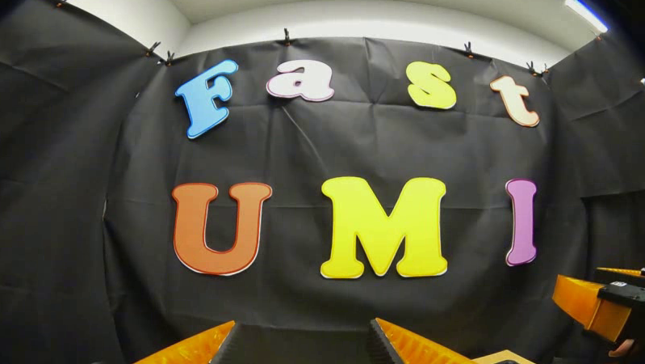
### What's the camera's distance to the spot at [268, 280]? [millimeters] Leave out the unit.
589

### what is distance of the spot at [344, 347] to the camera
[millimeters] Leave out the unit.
520

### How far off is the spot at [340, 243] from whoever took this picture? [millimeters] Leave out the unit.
615

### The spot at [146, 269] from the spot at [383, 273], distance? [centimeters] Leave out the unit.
68

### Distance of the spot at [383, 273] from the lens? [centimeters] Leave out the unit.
58

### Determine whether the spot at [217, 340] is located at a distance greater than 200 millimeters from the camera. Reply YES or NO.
NO.

